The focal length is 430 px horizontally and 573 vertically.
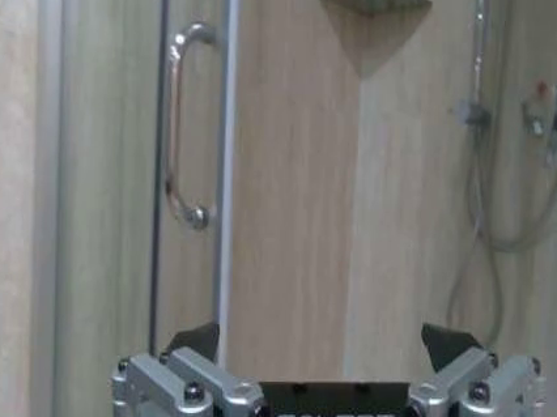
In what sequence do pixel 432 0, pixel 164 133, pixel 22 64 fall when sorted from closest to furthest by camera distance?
pixel 164 133 < pixel 22 64 < pixel 432 0

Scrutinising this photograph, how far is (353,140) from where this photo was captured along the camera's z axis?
126.4 cm

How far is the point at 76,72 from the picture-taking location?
2.384ft

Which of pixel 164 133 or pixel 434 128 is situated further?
pixel 434 128

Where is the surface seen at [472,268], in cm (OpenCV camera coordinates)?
(47.2, 10.9, 101.2)

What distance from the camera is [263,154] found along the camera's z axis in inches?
41.25

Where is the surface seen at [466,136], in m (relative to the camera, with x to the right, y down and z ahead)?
(0.461, -0.133, 1.019)

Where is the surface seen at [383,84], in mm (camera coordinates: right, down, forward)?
(305, -269, 1208)

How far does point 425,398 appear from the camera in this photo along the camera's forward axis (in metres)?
0.122

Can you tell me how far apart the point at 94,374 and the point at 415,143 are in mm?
860

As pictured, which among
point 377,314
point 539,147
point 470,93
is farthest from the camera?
point 377,314

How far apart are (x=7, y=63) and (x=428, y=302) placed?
986 millimetres

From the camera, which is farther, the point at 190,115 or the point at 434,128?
the point at 434,128

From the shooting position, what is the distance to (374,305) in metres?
1.225

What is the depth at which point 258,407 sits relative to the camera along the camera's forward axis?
122 millimetres

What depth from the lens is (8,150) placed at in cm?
69.8

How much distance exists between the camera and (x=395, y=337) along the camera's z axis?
1.172m

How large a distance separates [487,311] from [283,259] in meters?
0.506

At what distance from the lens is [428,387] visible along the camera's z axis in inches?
5.06

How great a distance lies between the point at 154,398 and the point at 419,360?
43.10 inches

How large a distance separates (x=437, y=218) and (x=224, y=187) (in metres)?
0.801

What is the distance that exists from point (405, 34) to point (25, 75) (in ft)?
2.991

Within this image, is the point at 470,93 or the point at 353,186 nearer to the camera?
the point at 470,93
